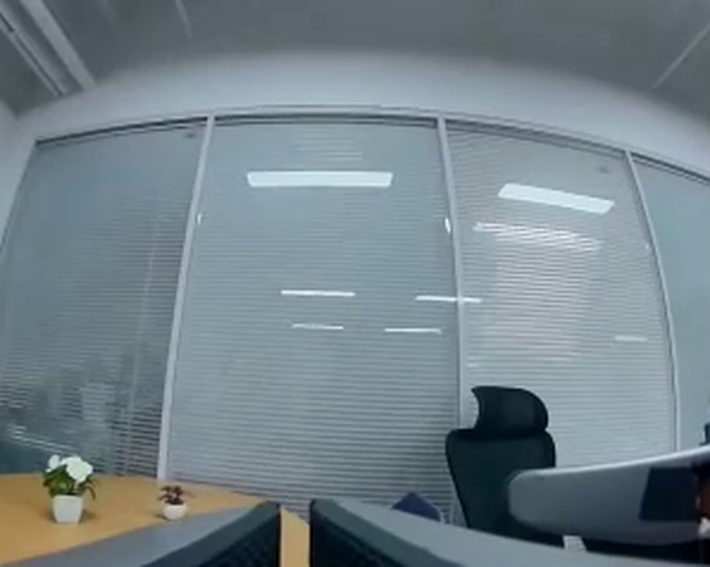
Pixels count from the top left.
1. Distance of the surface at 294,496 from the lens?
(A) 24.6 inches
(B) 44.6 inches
(B)
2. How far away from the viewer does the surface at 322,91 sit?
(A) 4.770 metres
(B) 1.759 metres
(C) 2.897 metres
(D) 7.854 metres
(B)
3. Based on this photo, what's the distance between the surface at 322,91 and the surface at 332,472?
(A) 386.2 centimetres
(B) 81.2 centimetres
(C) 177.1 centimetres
(C)
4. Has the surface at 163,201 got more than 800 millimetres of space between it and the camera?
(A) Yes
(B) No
(A)
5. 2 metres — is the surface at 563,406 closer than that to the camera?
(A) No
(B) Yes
(B)
